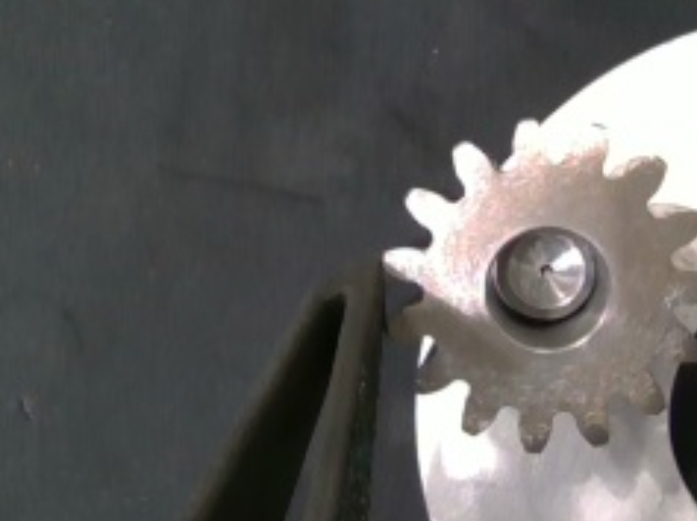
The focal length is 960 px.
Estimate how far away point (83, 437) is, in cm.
17.5
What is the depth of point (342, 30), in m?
0.17
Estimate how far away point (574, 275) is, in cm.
11.8
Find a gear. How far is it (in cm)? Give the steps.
Pixel: (545, 275)
Edges: (510, 405), (594, 138)
Size in pixels = sqrt((594 - 510)^2 + (405 - 138)^2) = 280 px
Physical size ≈ 3.3 cm
Distance = focal length * physical size / size in pixels = 960 * 3.3 / 280 = 11.3 cm
